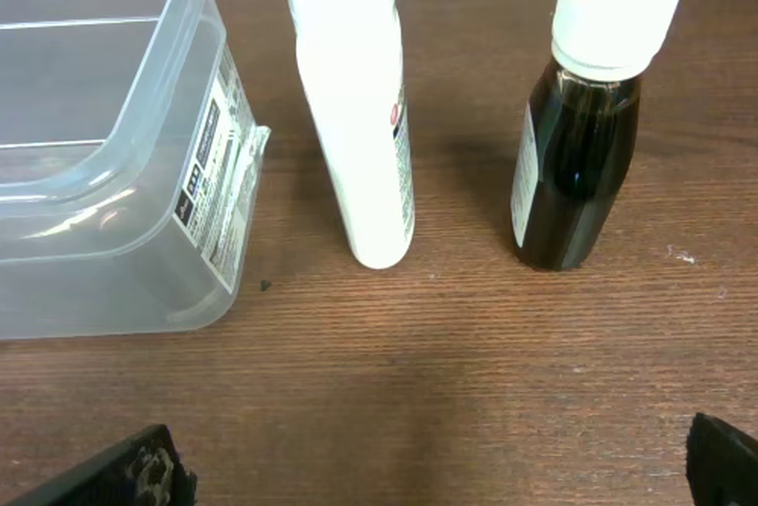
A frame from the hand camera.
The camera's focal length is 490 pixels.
<question>If the robot's rightward approach in the camera view was meant to end in line with the dark bottle at pixel [584, 105], which error did it make, stopped short or overshot?</question>
<answer>stopped short</answer>
<question>If I push the dark bottle at pixel [584, 105] from its left side, will it move away from the centre or toward the centre of the photo?</question>
<answer>away from the centre</answer>
<question>If you average the pixel positions of the white cap at pixel [609, 31] and the white bottle at pixel [350, 40], is the result to the right or left of the white cap at pixel [609, 31]?</question>
<answer>left</answer>
<question>Would the test x > width / 2 evaluate to true for the white cap at pixel [609, 31]?</question>
<answer>yes</answer>
